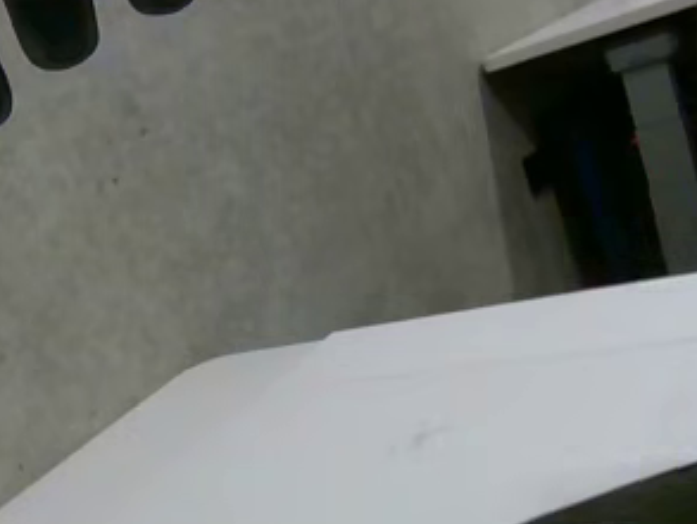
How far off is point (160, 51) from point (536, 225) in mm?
1048

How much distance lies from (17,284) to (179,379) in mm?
203

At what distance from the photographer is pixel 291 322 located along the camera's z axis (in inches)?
45.83

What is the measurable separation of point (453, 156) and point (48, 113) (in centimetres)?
85.4

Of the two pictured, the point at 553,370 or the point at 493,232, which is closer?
the point at 553,370

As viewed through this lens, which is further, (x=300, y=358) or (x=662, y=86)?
(x=662, y=86)

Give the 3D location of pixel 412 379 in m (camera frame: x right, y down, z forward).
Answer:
(0.049, 0.090, 0.707)

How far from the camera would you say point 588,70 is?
192.9 cm

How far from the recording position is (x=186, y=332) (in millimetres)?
1004

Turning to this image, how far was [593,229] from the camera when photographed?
1996 mm

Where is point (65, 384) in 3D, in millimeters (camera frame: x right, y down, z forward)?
(-262, 114, 855)

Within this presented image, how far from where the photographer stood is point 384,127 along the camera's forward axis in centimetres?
143.3

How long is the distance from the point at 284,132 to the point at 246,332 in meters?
0.283

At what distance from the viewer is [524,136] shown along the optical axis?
75.08 inches

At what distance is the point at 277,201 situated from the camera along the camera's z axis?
118.3 centimetres

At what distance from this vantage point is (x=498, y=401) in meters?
0.614

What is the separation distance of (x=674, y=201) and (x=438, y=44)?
49.4 cm

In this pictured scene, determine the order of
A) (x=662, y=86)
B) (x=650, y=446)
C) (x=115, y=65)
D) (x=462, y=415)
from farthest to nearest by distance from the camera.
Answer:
(x=662, y=86) > (x=115, y=65) > (x=462, y=415) > (x=650, y=446)

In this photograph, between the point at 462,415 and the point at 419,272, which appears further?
the point at 419,272

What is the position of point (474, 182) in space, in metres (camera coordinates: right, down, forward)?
(0.223, -0.139, 1.676)

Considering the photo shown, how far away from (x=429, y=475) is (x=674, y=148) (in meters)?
1.240

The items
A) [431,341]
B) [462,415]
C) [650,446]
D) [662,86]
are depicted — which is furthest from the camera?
[662,86]

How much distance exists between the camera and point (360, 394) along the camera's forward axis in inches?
28.27
